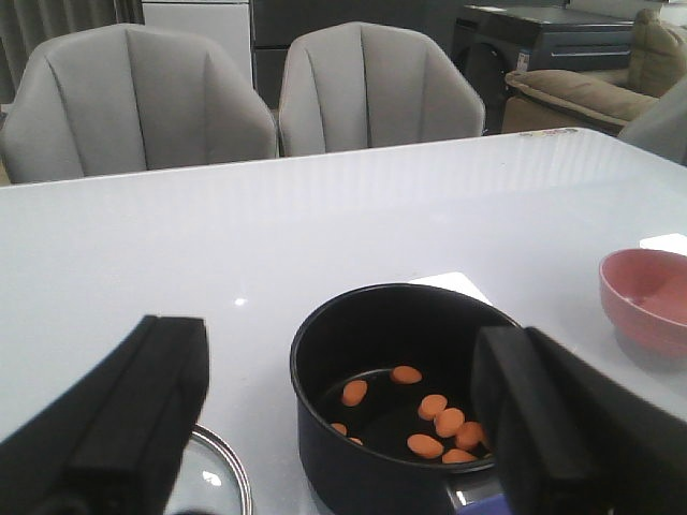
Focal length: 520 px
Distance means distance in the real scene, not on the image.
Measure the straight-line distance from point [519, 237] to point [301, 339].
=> It comes to 16.0 in.
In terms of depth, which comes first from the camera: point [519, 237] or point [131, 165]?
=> Point [519, 237] is in front.
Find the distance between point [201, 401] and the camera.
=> 4.0 in.
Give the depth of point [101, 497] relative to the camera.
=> I'd estimate 2.8 in.
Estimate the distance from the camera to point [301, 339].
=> I'd estimate 14.5 in.
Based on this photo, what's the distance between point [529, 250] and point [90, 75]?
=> 33.3 in or so.
